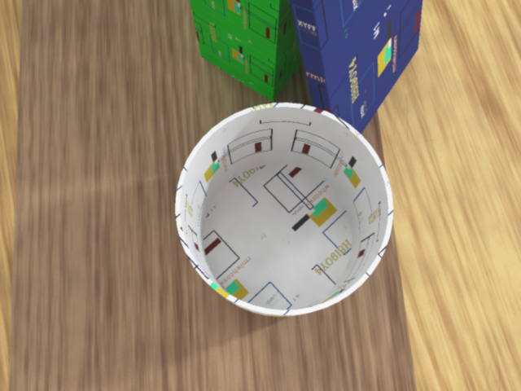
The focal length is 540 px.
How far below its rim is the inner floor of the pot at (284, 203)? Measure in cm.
9.4 centimetres
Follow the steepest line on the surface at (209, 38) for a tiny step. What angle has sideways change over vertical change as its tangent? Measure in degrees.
0°
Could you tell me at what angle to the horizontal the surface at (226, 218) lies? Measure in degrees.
0°
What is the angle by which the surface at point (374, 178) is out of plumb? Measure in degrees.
0°
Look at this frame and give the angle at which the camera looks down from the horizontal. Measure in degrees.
76°
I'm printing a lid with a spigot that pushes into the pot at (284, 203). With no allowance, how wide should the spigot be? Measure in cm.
10.6 centimetres
